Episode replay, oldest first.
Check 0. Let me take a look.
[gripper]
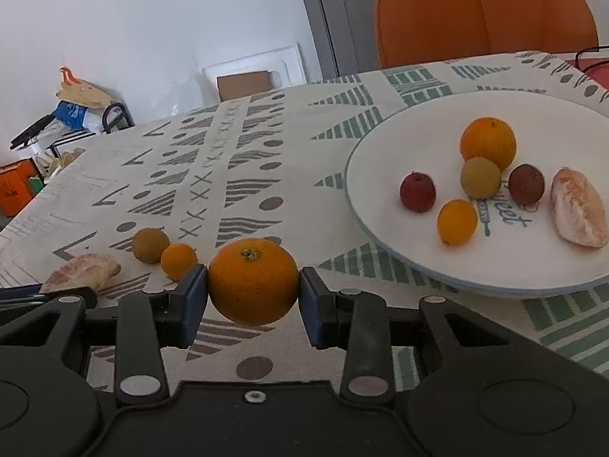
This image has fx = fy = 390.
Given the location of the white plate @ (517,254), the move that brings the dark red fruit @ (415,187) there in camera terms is 45mm to the right, 36mm down and 49mm back.
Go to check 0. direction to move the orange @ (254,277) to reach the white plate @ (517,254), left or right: right
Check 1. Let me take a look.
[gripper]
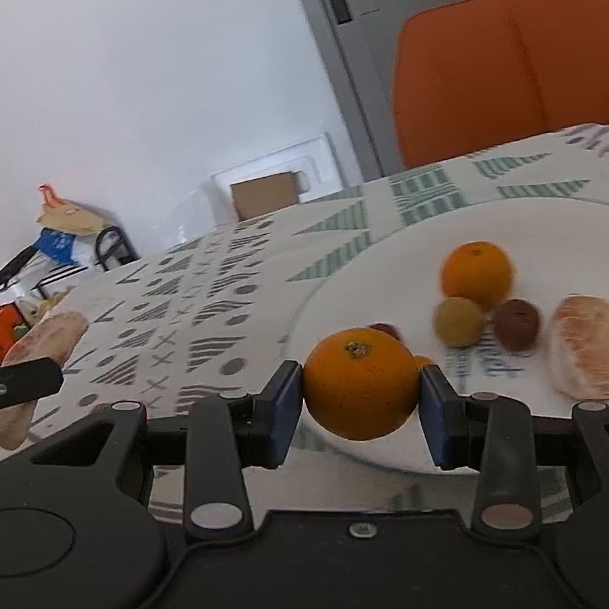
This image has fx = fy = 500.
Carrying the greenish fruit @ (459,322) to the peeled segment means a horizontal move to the right in the frame.
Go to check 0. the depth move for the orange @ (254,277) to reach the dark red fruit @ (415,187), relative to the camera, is farther
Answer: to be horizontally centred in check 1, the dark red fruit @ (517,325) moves left.
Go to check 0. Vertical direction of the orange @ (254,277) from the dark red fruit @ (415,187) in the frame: down
